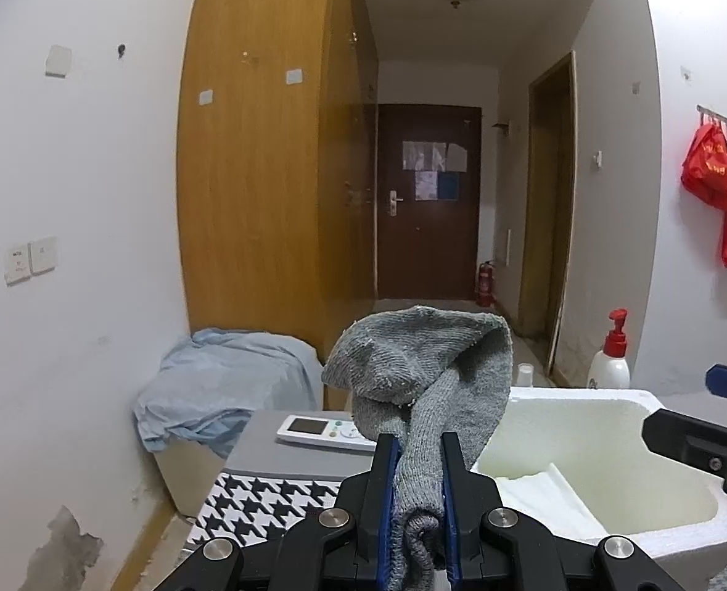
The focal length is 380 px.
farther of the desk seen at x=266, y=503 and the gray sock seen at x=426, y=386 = desk
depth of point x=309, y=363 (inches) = 54.2
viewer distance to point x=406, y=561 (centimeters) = 8.0
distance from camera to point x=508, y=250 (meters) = 3.182
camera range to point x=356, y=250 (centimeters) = 240.6
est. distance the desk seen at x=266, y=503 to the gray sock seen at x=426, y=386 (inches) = 12.9
